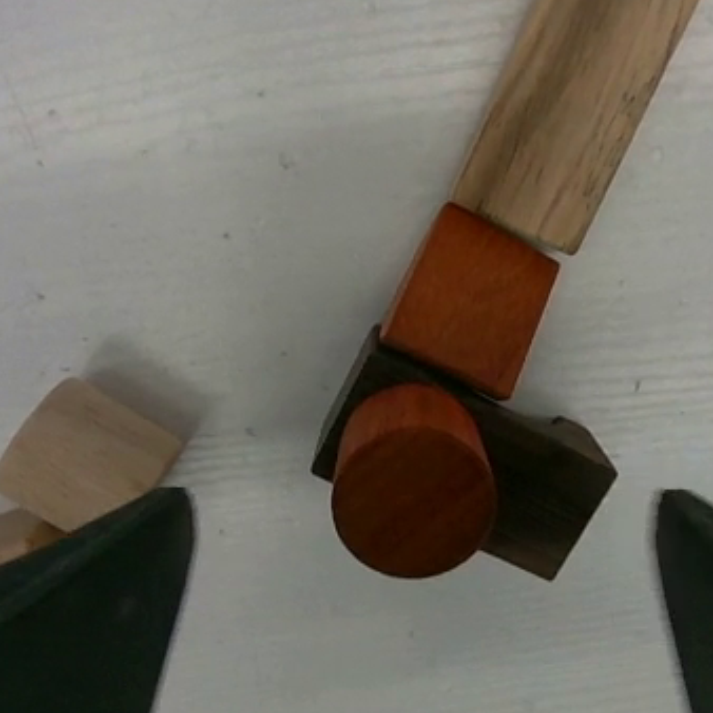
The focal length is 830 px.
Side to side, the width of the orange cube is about 2.9 cm.
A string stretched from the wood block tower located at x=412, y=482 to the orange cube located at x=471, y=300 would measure 4.7 cm.
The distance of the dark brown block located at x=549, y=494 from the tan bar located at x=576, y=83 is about 8.6 cm.
